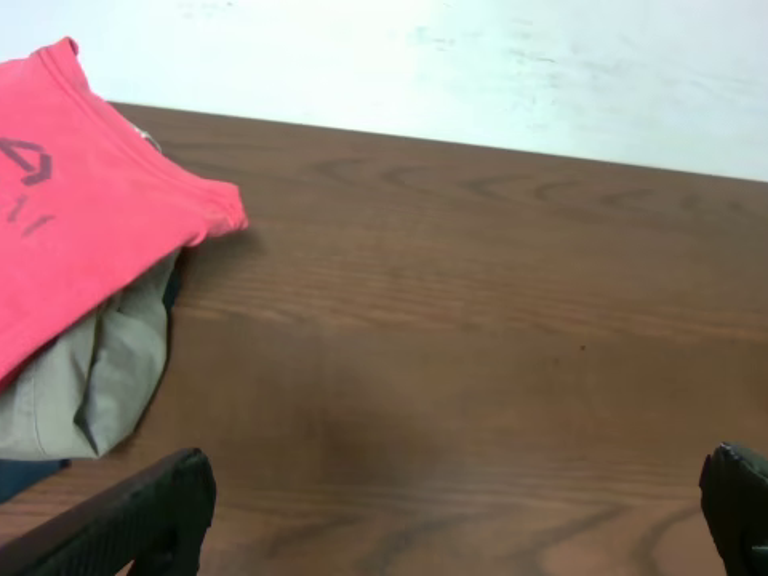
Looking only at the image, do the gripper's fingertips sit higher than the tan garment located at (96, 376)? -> no
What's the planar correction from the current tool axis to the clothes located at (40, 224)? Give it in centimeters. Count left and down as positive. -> +27.4, +3.8
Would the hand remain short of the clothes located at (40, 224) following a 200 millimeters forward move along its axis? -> yes
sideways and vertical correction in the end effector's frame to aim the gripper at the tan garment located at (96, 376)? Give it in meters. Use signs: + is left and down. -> +0.262, +0.148
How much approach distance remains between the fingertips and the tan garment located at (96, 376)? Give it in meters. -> 0.234
